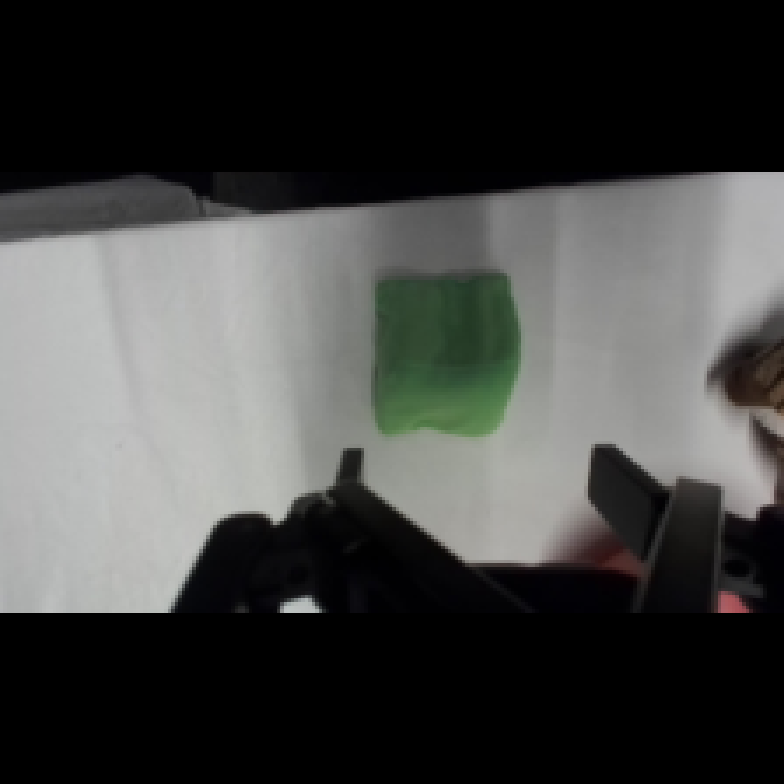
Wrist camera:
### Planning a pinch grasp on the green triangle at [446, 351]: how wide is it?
roughly 7.7 cm

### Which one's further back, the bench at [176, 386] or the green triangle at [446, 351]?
The bench, by depth.

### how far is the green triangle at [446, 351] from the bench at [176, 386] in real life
The distance is about 17.4 cm.

